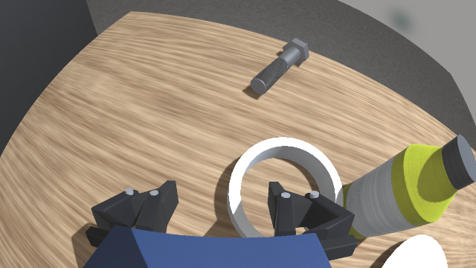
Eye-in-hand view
Q: quick one: wrist camera frame, up or down for the fingers to point at the bolt
A: Needs to go up.
Q: What is the vertical displacement of the roll of tape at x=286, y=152 from the gripper axis in the end effector's frame in centimetres?
A: It's 0.6 centimetres up.
Q: Determine which is closer to the fingertips between the spot at x=312, y=185 and the spot at x=205, y=26.
A: Closer one's the spot at x=312, y=185.
Q: What is the two-direction offset between the gripper axis and the spot at x=206, y=57 in centimetres?
A: That's 3.1 centimetres to the left and 9.8 centimetres up.
